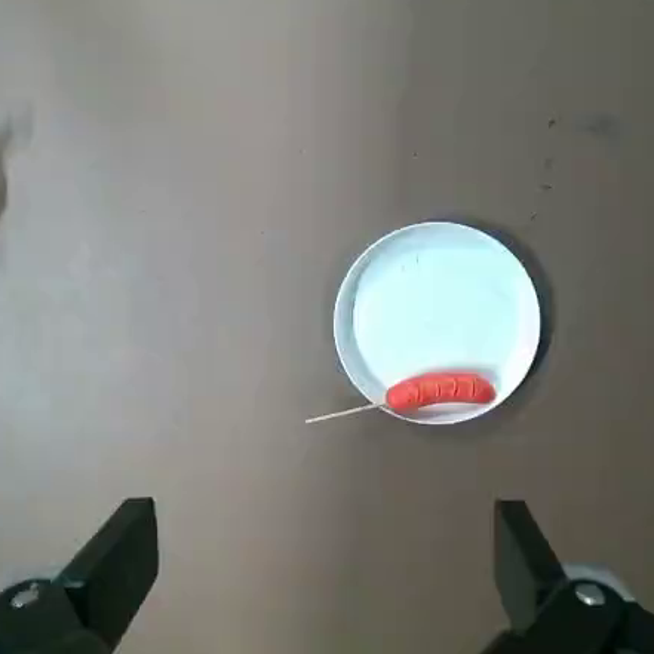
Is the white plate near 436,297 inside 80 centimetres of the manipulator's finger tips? Yes.
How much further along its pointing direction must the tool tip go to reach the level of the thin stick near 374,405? 14.7 inches.
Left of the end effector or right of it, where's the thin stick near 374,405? Right.
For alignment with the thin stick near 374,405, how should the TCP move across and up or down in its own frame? 0.8 inches right, 3.3 inches down.
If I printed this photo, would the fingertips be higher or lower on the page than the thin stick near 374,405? Lower.
